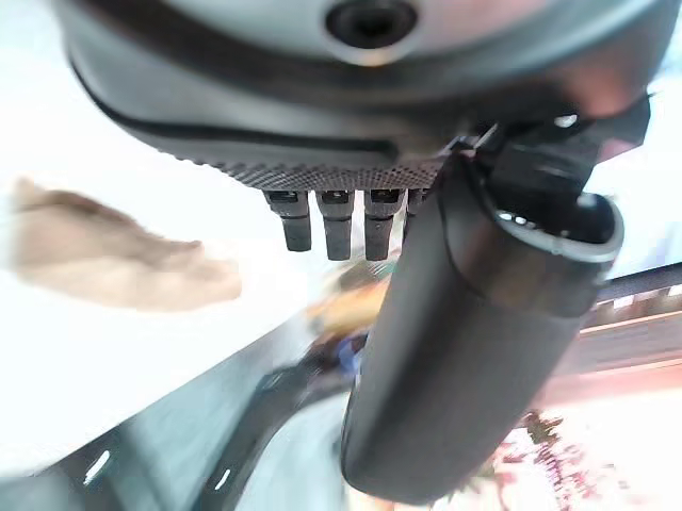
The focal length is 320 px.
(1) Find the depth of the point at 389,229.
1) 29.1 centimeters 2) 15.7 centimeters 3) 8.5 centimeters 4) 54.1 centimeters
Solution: 2
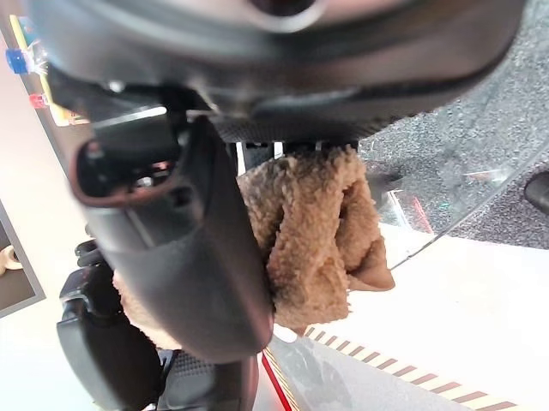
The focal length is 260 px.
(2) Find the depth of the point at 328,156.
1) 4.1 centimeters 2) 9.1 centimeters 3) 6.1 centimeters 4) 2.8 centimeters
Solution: 2
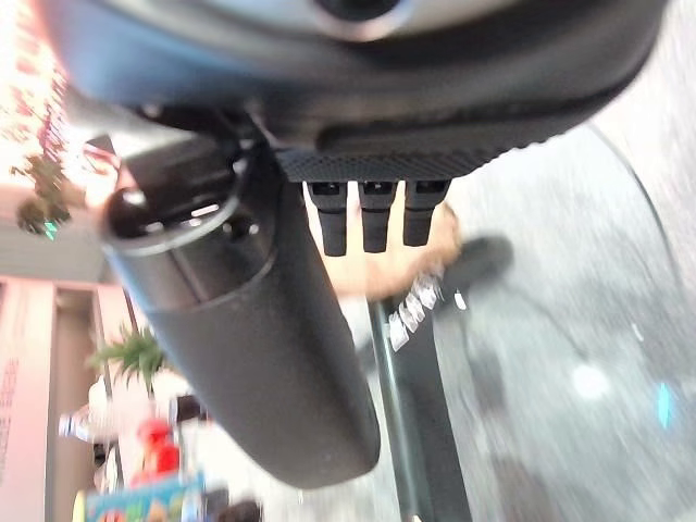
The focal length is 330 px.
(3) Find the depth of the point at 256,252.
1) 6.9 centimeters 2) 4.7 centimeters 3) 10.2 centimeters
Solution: 1
